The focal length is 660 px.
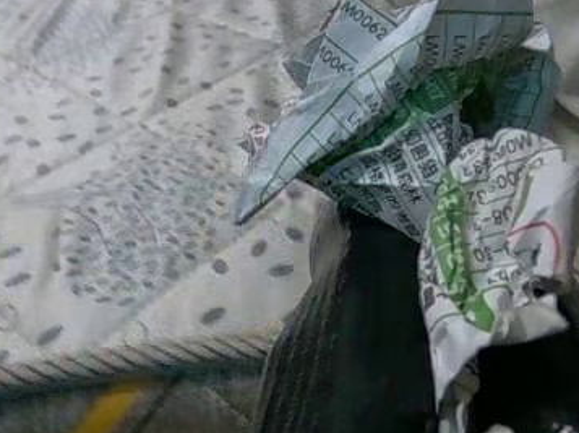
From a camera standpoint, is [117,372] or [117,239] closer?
[117,372]

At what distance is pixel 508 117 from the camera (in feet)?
0.28

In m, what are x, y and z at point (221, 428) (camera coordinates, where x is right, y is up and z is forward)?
(-0.020, -0.066, 0.217)

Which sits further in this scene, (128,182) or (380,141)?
(128,182)

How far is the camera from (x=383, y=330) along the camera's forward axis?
6.3 centimetres

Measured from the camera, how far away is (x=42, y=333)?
0.23 meters

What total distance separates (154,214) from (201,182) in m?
0.02

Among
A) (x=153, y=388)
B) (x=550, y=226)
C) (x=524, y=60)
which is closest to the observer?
(x=550, y=226)

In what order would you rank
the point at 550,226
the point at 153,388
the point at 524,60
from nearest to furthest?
the point at 550,226 < the point at 524,60 < the point at 153,388

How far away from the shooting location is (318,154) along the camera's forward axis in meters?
0.08

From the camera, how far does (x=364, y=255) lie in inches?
2.86

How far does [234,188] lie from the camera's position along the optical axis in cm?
27.6

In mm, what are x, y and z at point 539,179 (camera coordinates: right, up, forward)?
(25, 4, 64)

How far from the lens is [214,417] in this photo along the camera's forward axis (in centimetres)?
21.6

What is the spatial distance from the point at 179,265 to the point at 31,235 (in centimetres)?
6.7

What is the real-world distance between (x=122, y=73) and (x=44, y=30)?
9.5 centimetres

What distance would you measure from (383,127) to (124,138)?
256 mm

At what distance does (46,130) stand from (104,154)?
43 millimetres

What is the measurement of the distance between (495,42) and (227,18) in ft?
1.13

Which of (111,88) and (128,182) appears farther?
(111,88)

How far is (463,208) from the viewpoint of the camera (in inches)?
2.65

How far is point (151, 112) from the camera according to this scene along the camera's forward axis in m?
0.33

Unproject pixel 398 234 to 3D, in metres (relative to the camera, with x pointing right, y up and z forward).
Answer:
(0.013, -0.002, 0.077)
